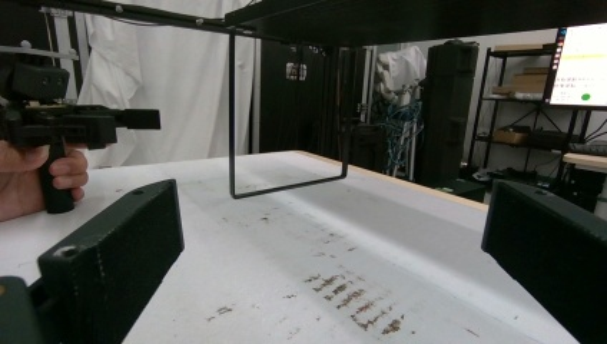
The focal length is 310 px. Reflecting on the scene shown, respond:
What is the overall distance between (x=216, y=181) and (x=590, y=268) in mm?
436

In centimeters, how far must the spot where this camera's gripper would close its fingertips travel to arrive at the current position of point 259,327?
11.6

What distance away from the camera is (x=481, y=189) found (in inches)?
65.63

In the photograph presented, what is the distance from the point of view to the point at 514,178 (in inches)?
103.55

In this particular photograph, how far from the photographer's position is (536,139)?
7.935 feet

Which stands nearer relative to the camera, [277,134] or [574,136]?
[277,134]

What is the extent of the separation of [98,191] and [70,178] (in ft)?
0.253

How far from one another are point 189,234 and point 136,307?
23.2cm

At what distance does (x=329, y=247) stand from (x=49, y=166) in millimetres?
291

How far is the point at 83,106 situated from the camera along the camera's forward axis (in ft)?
1.130

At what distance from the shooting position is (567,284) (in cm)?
6.7

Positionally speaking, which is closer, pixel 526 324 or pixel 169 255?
pixel 169 255

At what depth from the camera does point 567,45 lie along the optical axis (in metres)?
1.273

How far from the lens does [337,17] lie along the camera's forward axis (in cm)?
29.2

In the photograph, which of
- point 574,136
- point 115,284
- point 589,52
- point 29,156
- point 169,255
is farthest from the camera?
point 574,136

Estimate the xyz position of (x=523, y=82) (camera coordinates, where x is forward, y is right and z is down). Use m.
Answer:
(2.567, 1.831, -0.738)

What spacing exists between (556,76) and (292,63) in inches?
57.06

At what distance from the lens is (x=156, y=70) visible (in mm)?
1671

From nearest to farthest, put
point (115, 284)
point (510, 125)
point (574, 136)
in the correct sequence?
point (115, 284)
point (574, 136)
point (510, 125)

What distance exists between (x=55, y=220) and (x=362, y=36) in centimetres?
39.7

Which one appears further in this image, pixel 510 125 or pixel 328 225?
pixel 510 125

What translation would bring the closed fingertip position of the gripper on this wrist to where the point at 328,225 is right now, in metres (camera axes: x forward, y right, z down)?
(0.214, 0.018, 0.050)

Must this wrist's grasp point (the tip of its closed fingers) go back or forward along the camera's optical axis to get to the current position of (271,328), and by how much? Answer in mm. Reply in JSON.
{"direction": "forward", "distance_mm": 69}

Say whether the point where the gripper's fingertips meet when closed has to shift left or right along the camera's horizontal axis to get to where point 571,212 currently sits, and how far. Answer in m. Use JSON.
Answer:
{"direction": "right", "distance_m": 0.053}

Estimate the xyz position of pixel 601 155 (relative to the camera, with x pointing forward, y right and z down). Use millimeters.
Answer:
(1017, 983, -52)

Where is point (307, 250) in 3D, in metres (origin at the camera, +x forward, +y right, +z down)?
(0.273, 0.004, 0.069)

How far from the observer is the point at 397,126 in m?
2.357
